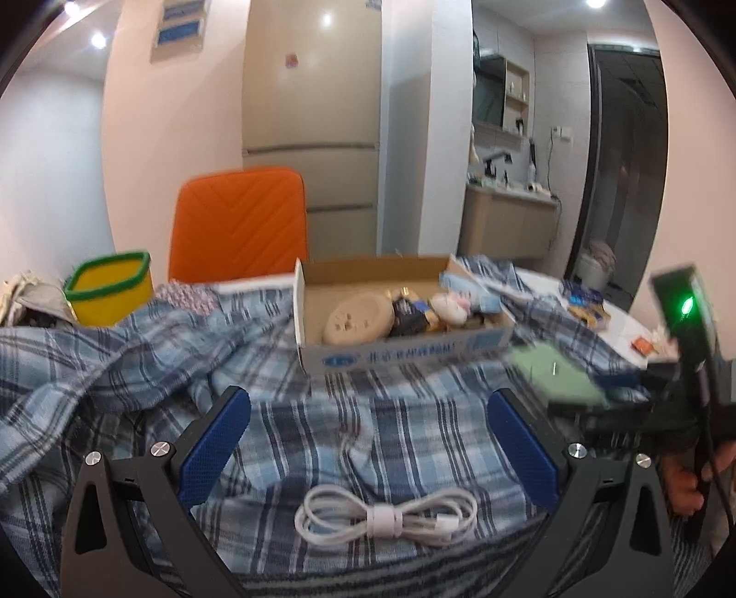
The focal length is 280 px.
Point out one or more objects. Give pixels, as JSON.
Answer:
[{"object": "coiled white cable", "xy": [386, 511]}]

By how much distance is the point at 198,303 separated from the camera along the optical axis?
1.125 feet

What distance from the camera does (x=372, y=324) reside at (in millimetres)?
276

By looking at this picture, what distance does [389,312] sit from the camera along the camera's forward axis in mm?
283

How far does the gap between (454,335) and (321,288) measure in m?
0.209

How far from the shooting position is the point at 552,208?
148.0cm

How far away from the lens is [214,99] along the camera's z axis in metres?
1.001

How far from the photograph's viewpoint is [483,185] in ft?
4.099

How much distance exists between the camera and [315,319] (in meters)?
0.345

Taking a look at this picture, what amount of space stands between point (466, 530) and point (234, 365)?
0.261 metres

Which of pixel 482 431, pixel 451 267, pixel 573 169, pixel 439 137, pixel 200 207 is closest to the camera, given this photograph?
pixel 482 431

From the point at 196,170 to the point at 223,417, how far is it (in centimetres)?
157.9

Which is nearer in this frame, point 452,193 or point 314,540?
point 314,540

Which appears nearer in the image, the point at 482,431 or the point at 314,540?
the point at 314,540

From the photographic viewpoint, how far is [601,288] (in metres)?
1.798

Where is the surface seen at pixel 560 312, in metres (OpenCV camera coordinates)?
(0.268, 0.007, 0.326)

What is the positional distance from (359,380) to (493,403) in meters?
0.182

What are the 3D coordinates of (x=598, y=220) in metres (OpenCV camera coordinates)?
(2.505, -0.941, 2.183)
